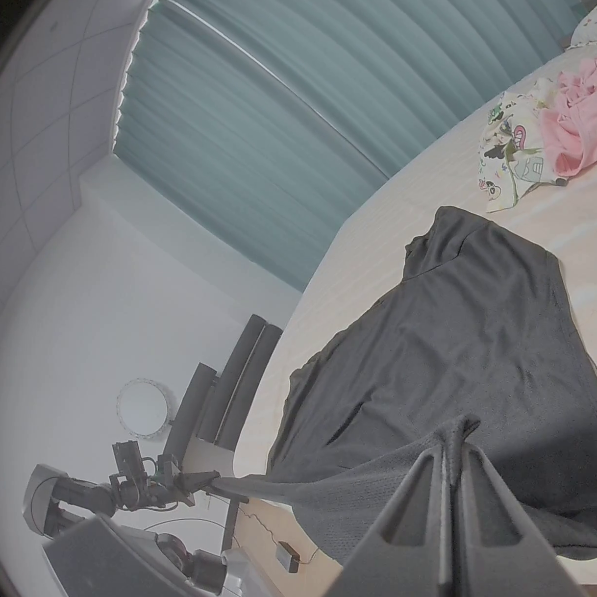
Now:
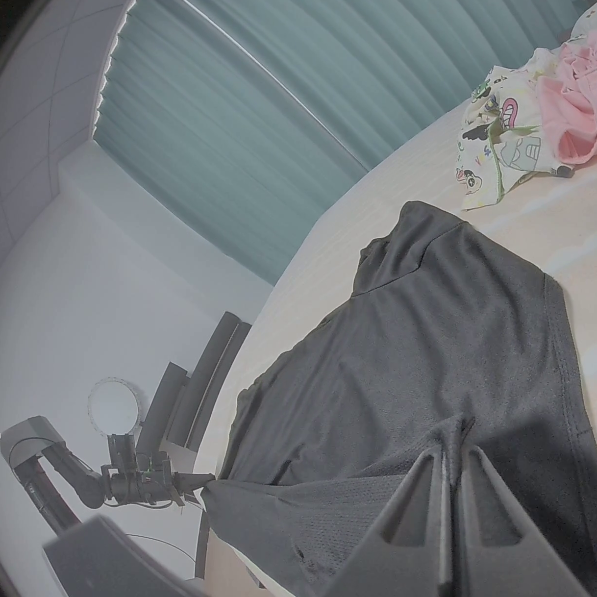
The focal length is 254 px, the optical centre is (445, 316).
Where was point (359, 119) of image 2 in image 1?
[376, 129]
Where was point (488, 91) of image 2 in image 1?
[501, 115]
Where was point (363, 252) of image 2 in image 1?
[407, 247]
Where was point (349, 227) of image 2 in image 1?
[383, 229]
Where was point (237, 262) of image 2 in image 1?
[263, 268]
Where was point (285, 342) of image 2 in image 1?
[337, 325]
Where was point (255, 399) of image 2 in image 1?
[312, 374]
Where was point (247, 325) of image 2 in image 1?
[275, 327]
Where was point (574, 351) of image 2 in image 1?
[565, 293]
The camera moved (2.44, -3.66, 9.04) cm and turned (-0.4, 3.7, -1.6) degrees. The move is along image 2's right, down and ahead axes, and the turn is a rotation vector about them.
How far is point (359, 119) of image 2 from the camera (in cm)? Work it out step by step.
Match in image 1: (376, 129)
Lens distortion: too large to triangulate
Depth by eye: about 123.2 cm
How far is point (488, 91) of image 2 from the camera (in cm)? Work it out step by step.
Match in image 1: (501, 115)
Lens distortion: too large to triangulate
Depth by eye: about 29.0 cm
